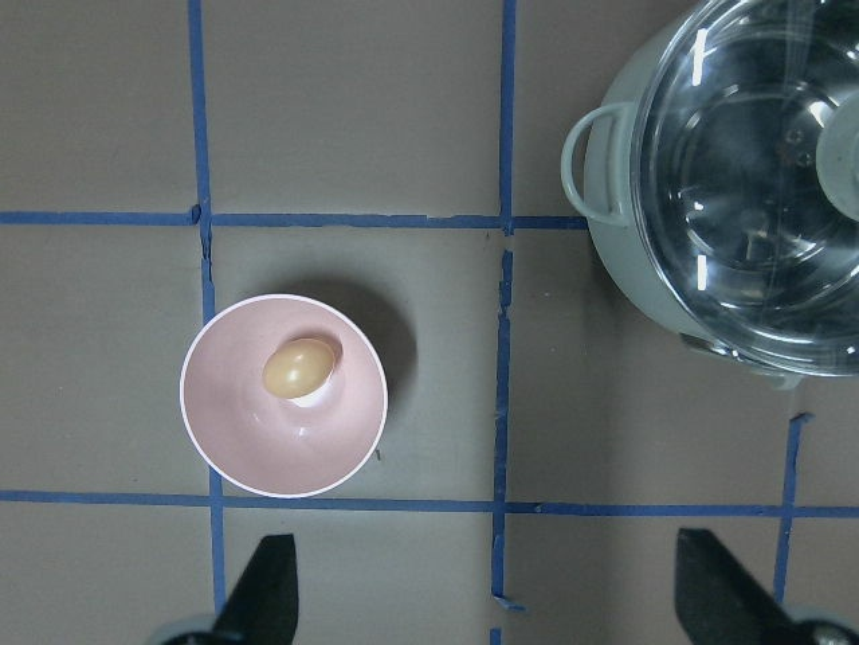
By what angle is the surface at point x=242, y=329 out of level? Approx. 65°
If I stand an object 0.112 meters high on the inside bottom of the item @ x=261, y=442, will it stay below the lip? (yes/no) No
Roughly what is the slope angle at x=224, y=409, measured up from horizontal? Approx. 70°
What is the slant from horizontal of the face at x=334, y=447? Approx. 67°
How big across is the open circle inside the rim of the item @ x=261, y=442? Approx. 0.140 meters
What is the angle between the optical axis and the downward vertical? Approx. 9°
